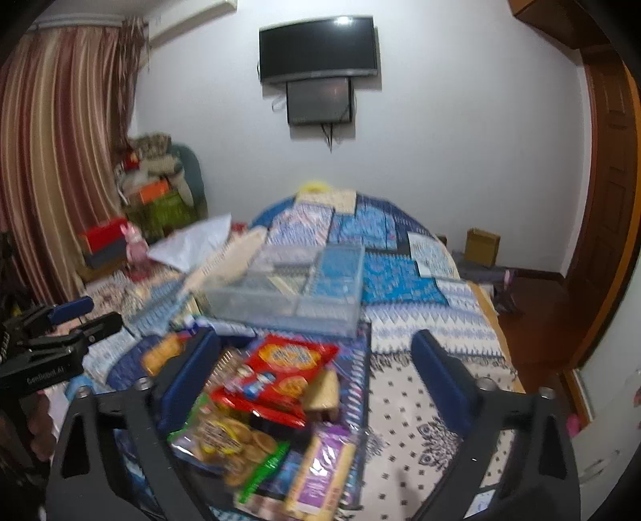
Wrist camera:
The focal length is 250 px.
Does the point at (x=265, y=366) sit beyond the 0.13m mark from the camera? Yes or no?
yes
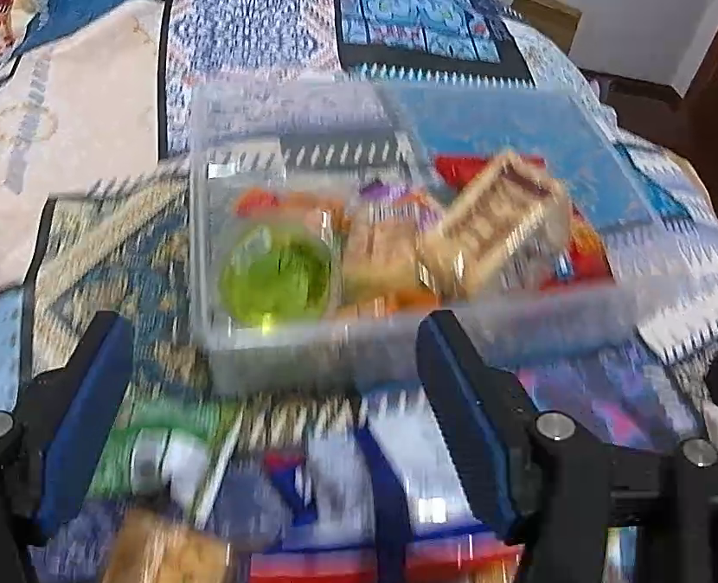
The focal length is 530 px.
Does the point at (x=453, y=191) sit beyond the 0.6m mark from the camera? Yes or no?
no
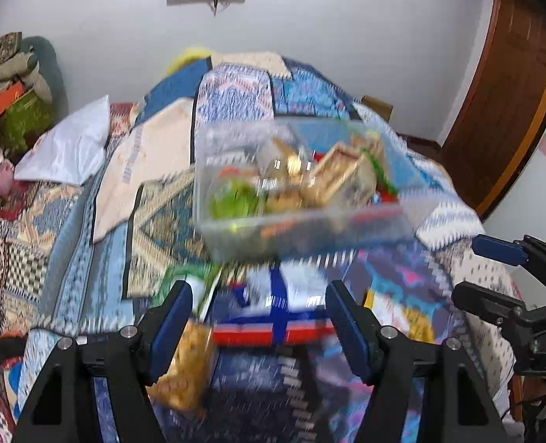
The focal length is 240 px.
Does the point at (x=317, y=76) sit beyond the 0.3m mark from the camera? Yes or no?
yes
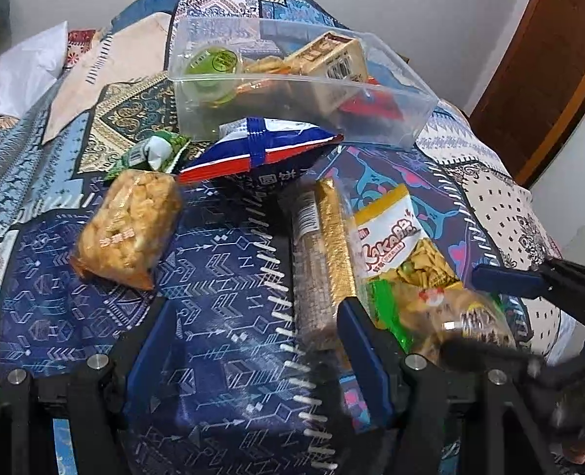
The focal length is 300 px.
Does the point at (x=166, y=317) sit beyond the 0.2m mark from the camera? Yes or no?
no
